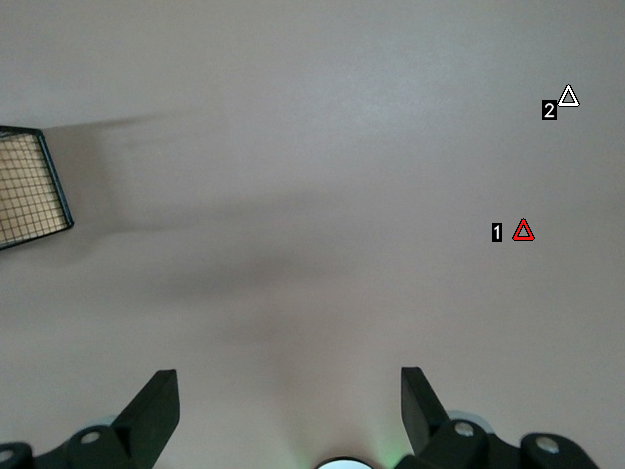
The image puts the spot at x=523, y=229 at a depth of 23.3in.
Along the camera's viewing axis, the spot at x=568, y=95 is 21.4in out.
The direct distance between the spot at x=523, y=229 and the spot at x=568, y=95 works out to 8.0in.
